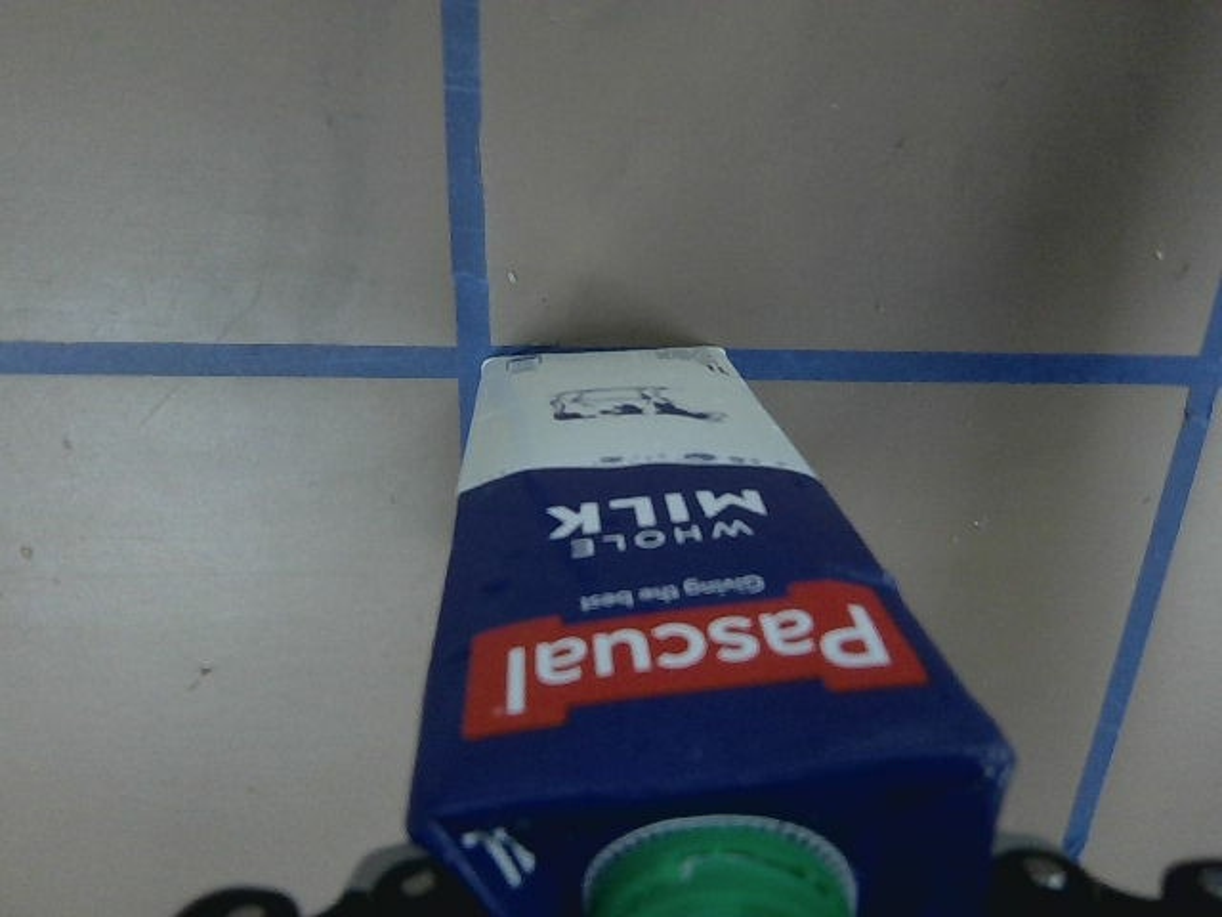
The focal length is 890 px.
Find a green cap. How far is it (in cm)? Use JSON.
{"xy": [707, 870], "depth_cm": 10.7}
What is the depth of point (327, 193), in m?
0.25
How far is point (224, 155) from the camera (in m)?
0.24
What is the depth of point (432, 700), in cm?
12.7
